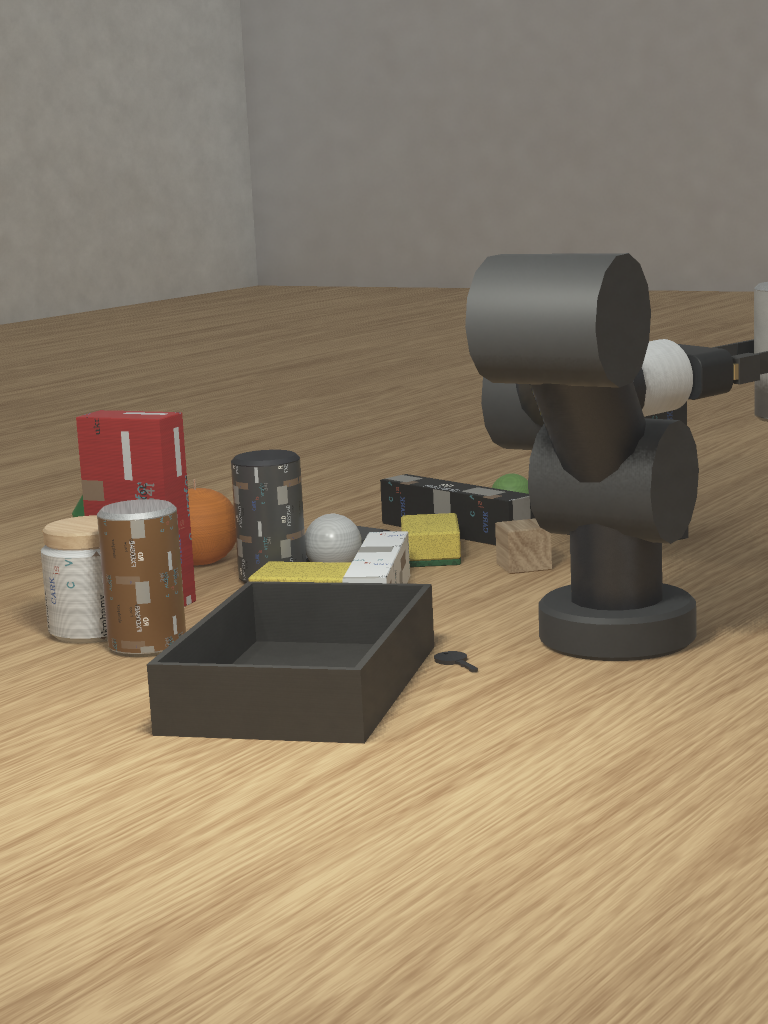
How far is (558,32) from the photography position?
438.0cm

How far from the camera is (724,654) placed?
1376 mm

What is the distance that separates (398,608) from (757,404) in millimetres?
498

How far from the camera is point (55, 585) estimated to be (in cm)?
148.7

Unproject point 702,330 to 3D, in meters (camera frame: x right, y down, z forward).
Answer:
(0.639, -0.364, 3.491)

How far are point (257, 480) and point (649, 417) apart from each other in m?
0.395

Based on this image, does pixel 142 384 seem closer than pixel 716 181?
Yes

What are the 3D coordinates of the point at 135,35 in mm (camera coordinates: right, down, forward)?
(-660, -1266, 4620)

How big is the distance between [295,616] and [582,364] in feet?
1.158

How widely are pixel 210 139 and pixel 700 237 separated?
4.793 ft

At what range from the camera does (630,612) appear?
138.0 centimetres

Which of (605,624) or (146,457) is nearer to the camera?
(605,624)

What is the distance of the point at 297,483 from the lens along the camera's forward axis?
5.409 ft

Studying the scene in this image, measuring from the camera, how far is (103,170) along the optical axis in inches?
179.81

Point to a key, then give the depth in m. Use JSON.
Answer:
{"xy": [454, 659], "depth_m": 1.386}

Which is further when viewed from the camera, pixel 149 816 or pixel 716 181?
pixel 716 181

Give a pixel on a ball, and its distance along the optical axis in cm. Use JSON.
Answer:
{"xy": [332, 539], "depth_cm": 166.8}

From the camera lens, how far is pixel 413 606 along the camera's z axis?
4.460ft

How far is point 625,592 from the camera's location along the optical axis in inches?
54.50
